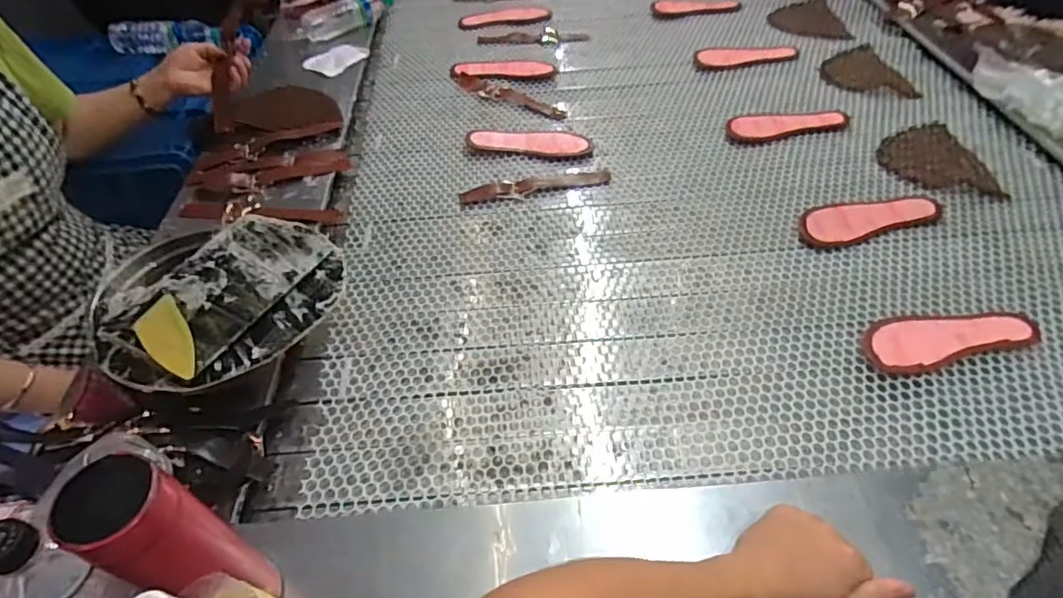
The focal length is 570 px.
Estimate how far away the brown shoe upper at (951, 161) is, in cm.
97.7
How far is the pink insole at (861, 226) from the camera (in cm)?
87.3
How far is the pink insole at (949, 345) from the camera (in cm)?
72.1
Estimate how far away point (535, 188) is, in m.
0.945
